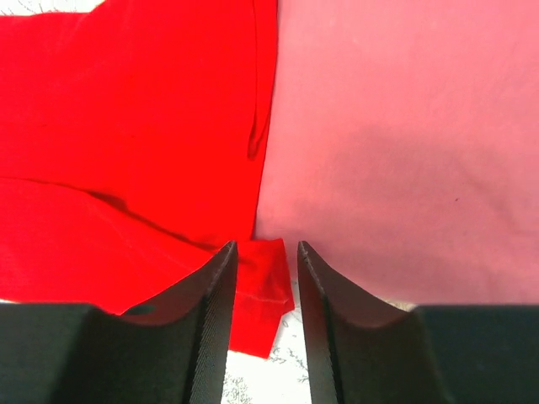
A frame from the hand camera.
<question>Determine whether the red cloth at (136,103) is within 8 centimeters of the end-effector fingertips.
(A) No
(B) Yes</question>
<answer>(A) No</answer>
